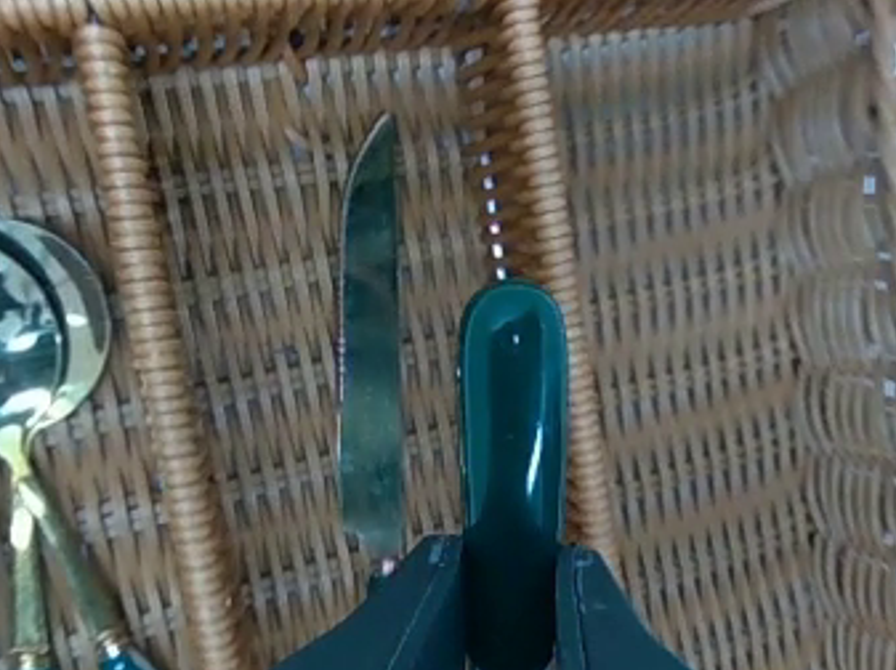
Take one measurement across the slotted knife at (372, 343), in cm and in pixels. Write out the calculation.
Actual size: about 10.8 cm
Edges: (372, 131), (372, 562)
Size in the image = 562 - 131 = 431 px
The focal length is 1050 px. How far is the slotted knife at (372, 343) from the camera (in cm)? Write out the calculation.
Distance from the camera = focal length * actual size / size in the image = 1050 * 10.8 / 431 = 26.3 cm
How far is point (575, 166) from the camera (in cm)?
28.1
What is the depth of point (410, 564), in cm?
13.2
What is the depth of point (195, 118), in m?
0.244
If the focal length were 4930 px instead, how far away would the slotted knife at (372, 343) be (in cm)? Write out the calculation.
Distance from the camera = focal length * actual size / size in the image = 4930 * 10.8 / 431 = 123.5 cm
